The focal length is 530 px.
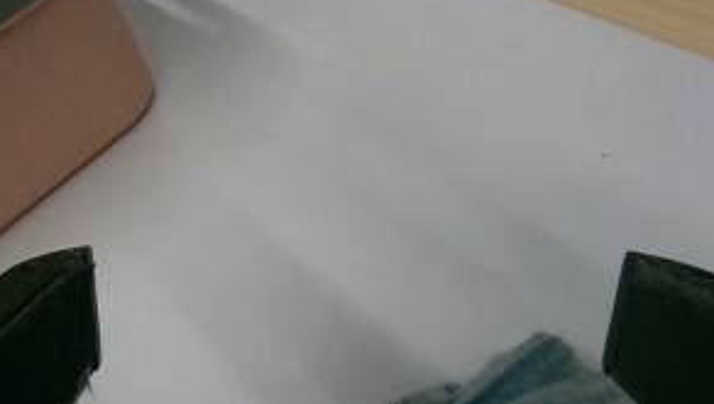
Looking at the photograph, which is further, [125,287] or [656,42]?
[656,42]

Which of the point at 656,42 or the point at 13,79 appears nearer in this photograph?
the point at 13,79

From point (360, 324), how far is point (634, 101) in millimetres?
133

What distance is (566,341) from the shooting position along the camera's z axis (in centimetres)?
16.4

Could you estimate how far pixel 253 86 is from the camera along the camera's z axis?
0.789ft

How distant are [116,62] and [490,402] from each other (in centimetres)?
18.4

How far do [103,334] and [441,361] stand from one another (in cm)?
11.7

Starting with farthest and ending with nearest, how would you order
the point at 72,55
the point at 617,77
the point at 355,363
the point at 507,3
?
1. the point at 507,3
2. the point at 617,77
3. the point at 72,55
4. the point at 355,363

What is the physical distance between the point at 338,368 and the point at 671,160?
0.442 feet

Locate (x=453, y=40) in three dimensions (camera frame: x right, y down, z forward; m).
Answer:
(0.041, -0.070, 0.242)

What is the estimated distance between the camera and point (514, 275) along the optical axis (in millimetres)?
178

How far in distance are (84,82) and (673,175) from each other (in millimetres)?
216

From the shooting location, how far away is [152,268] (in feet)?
0.63

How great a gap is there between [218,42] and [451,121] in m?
0.12

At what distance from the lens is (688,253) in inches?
6.95

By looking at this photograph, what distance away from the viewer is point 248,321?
17.8 cm

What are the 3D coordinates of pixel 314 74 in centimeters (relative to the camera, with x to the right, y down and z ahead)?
(-2.0, -5.7, 24.0)

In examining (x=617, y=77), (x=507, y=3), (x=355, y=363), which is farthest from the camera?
(x=507, y=3)

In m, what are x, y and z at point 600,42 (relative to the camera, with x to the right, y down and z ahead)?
(0.098, -0.064, 0.231)

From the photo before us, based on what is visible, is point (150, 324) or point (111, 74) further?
point (111, 74)

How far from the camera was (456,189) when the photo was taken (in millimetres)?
198

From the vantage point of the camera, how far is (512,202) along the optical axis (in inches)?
7.61

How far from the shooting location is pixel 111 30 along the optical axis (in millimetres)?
200
